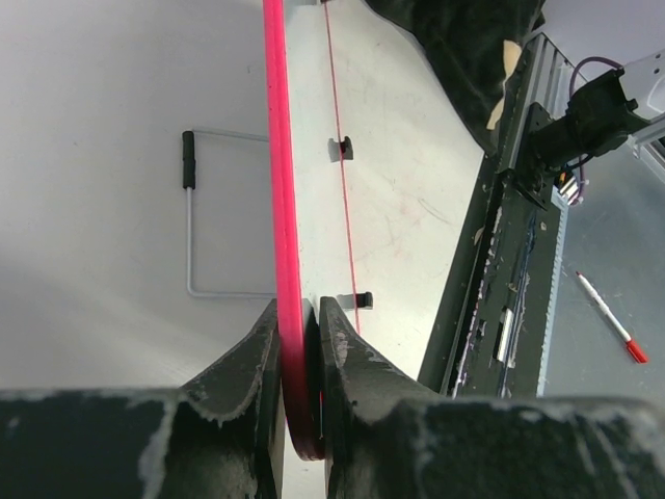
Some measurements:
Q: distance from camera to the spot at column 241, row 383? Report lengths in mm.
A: 79mm
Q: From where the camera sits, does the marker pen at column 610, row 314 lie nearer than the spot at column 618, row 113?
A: no
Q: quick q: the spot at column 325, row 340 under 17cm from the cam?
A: yes
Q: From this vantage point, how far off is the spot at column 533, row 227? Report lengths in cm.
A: 62.9cm
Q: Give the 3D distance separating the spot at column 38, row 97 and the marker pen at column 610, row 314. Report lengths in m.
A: 0.733m
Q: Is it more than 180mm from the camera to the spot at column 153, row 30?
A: yes
